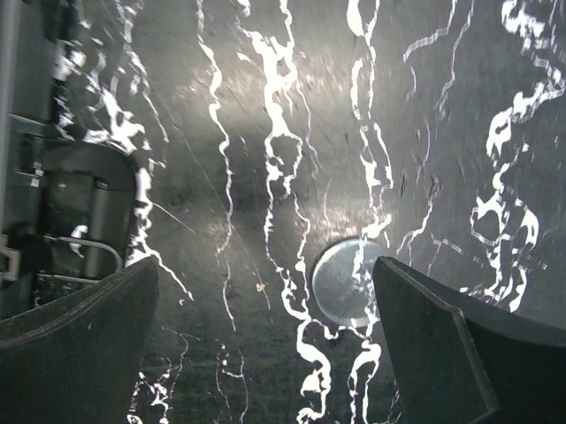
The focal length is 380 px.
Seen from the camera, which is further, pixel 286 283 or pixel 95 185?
pixel 286 283

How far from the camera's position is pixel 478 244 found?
281 mm

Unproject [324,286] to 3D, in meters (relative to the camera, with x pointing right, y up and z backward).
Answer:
(0.029, -0.053, -0.272)

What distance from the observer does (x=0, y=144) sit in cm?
18.4

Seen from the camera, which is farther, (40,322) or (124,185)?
(124,185)

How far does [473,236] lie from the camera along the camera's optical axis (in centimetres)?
27.9

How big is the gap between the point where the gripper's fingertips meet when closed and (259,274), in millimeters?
123

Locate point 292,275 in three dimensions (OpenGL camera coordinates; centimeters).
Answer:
(0.6, -4.5, -27.2)

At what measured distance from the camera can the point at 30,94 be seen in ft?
0.65

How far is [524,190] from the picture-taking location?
27.4cm

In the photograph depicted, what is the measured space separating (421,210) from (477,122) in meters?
0.07

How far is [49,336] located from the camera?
0.07m

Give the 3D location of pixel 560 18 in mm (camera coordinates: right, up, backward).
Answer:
(177, 124, -249)

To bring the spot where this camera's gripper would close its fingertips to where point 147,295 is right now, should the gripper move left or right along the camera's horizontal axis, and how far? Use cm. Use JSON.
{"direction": "left", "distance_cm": 4.1}

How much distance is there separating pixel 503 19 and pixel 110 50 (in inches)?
9.68

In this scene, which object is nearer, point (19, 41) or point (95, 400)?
point (95, 400)

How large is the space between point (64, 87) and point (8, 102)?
0.176 feet

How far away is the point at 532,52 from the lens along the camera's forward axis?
25.2cm

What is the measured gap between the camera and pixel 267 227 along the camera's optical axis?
262 mm

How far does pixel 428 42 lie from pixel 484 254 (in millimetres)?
154

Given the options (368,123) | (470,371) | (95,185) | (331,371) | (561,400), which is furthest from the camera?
(331,371)

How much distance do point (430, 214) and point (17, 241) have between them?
0.846 ft

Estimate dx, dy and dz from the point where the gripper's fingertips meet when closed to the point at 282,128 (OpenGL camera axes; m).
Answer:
(0.006, 0.074, -0.099)

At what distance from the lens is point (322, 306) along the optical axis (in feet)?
0.90

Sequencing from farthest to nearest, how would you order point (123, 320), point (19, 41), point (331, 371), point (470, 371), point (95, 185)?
point (331, 371)
point (95, 185)
point (19, 41)
point (123, 320)
point (470, 371)

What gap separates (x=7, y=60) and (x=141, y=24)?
7.9cm

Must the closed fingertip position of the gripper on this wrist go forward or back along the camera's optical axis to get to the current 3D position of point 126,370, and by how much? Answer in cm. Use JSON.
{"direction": "back", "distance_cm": 3.7}
